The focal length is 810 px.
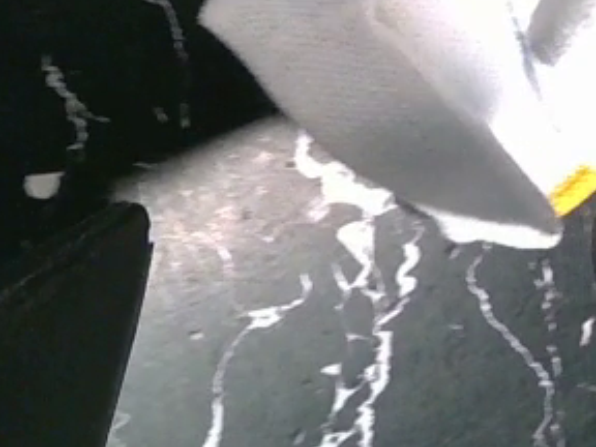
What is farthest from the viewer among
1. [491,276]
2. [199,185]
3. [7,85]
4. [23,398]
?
[491,276]

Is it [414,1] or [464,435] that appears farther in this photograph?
[464,435]

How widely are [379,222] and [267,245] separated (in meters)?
0.028

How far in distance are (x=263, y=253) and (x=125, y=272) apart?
4.3 centimetres

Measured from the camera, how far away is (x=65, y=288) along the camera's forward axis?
0.115 metres

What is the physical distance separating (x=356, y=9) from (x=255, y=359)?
8.3cm

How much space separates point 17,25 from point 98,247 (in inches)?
1.66

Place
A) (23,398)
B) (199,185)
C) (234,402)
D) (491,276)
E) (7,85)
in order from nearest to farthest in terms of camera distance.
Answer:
(23,398) → (7,85) → (199,185) → (234,402) → (491,276)

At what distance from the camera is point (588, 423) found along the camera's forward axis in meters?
0.257

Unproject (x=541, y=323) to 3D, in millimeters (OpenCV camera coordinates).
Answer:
(69, 28, 229)

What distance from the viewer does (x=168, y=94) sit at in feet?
0.509

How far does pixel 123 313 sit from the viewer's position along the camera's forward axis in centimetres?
14.1

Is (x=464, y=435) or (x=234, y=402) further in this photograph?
(x=464, y=435)

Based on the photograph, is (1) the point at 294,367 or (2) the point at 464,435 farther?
(2) the point at 464,435

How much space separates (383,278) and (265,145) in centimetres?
4.8

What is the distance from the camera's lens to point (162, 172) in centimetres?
16.1

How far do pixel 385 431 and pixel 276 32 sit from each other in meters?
0.113

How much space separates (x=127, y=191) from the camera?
0.521 feet

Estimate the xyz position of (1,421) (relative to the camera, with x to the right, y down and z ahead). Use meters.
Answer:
(-0.034, 0.022, 0.099)

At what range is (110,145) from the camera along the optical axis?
15.4 centimetres

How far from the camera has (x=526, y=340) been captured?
0.228m

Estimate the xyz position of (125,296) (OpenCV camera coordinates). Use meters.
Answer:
(-0.029, 0.012, 0.142)

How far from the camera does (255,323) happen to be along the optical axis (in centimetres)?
18.4
